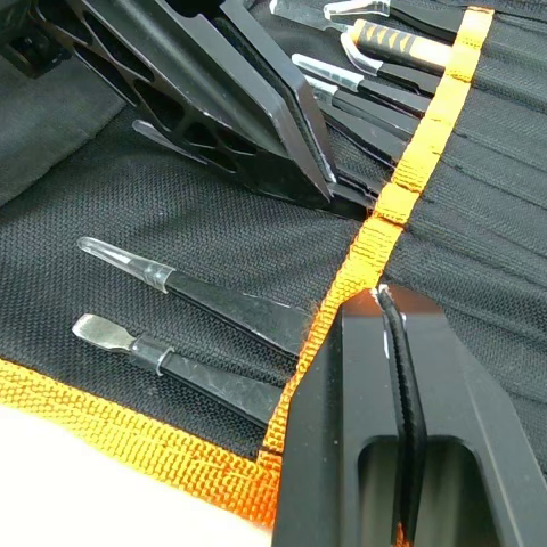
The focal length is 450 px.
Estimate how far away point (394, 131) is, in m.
0.137
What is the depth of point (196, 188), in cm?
11.8
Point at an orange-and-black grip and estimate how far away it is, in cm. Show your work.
Position in the image: (398, 46)
Edge pixels: (350, 32), (448, 61)
Apparent size = sqrt((448 - 350)^2 + (61 - 32)^2) = 102 px
True size ≈ 3.5 cm
Distance = focal length * true size / apparent size = 450 * 3.5 / 102 = 15.4 cm
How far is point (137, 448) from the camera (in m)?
0.087
